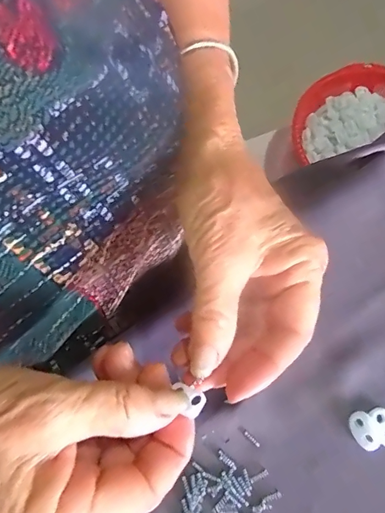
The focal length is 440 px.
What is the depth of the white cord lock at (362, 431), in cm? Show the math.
Opposite edges: (353, 412), (375, 450)
Real size ≈ 2.7 cm
Size in pixels = √((375 - 353)² + (450 - 412)²) = 44 px
Depth = focal length × real size / size in pixels = 440 × 2.7 / 44 = 27.0 cm
